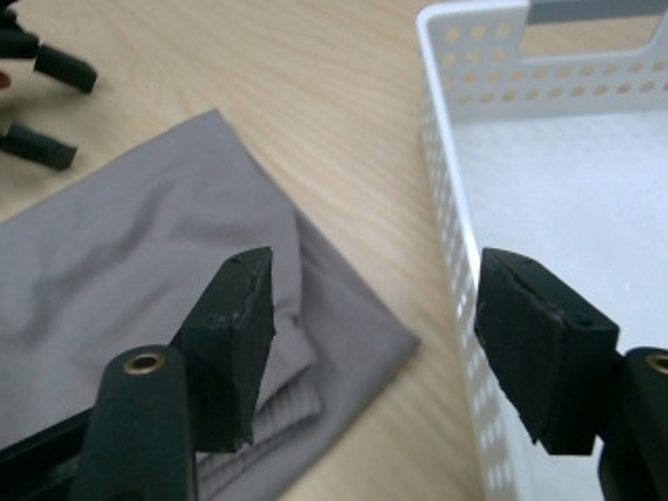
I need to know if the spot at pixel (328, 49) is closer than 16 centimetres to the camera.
Nope

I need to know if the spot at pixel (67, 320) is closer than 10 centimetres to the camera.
Nope

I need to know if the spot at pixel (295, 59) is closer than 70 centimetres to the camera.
Yep

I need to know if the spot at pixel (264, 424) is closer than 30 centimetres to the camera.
Yep

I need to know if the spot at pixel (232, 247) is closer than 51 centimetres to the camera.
Yep

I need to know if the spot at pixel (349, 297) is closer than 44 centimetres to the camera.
Yep

